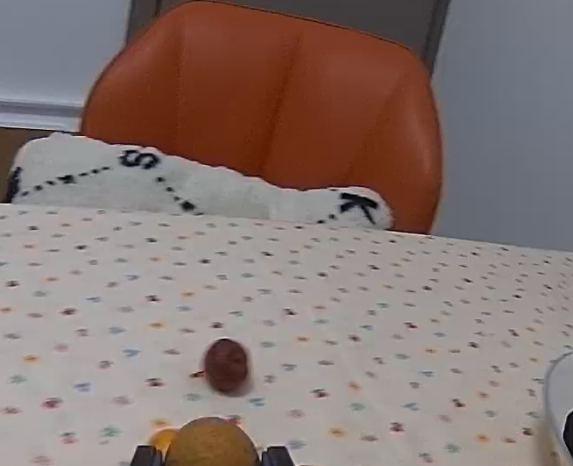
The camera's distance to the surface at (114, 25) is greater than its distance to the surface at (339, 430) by 124.6 centimetres.
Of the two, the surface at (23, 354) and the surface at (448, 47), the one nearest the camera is the surface at (23, 354).
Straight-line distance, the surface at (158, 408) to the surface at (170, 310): 9.6 centimetres.
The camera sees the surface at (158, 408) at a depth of 29.9 centimetres.
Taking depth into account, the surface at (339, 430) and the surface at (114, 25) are 146.8 centimetres apart.
